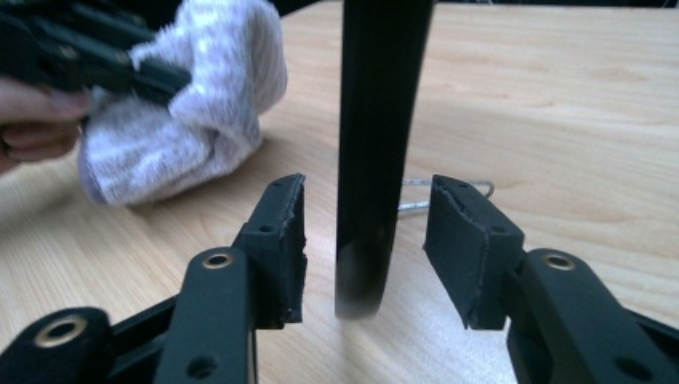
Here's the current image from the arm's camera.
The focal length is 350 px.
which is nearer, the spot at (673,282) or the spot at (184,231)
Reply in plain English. The spot at (673,282) is closer to the camera.
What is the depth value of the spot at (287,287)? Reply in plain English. About 0.078 meters.
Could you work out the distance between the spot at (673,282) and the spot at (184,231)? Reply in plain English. 0.244 meters or so.
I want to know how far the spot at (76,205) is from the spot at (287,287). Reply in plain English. My estimate is 0.257 meters.
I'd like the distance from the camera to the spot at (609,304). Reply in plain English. The depth is 0.057 meters.
